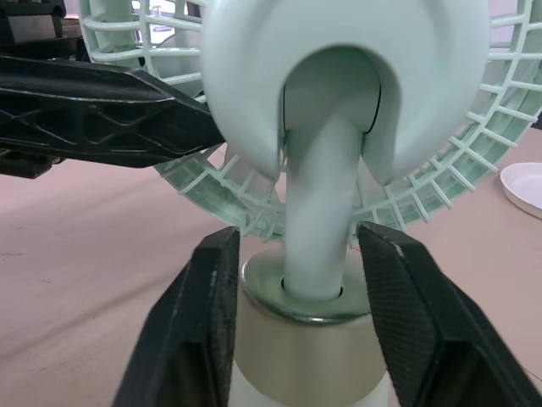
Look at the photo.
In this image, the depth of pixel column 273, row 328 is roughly 10.6 cm.
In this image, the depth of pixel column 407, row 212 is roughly 11.5 cm.
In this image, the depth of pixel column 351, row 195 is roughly 9.2 cm.
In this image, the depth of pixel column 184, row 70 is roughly 9.6 cm.
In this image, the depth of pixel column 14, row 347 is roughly 20.4 cm.
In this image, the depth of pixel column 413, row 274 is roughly 6.5 cm.
